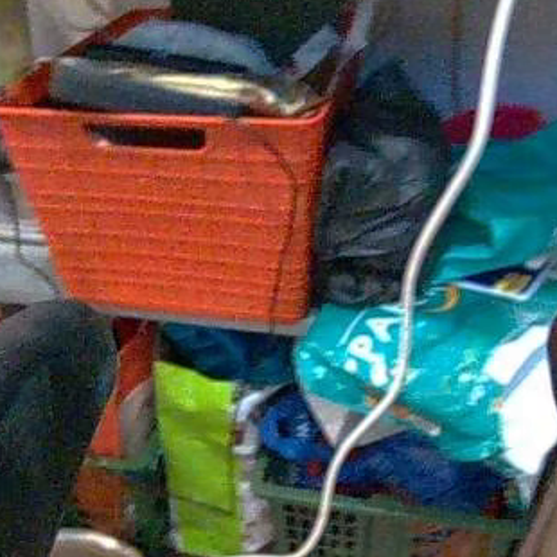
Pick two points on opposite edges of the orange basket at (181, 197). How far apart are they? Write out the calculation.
Physical size ≈ 27.0 cm
Edges: (19, 179), (314, 213)
Size in the image = √((314 − 19)² + (213 − 179)²) = 297 px
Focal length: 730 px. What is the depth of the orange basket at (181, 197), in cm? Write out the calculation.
Distance from the camera = focal length × physical size ÷ size in the image = 730 × 27.0 ÷ 297 = 66.4 cm
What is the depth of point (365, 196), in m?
0.609
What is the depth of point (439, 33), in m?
0.887
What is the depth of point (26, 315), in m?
0.087
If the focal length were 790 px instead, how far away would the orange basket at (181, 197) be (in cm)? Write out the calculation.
Distance from the camera = focal length × physical size ÷ size in the image = 790 × 27.0 ÷ 297 = 71.8 cm
